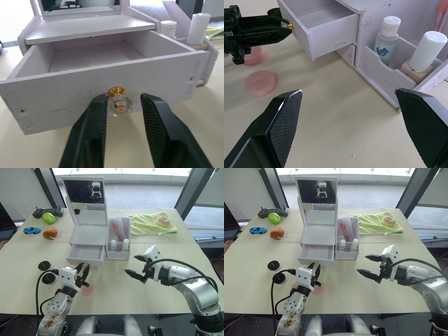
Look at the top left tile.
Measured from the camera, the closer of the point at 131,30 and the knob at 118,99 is the knob at 118,99.
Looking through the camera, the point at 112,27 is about 16.0 centimeters away.
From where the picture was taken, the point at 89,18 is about 23.3 centimeters away.
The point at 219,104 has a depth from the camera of 20.9 centimeters.
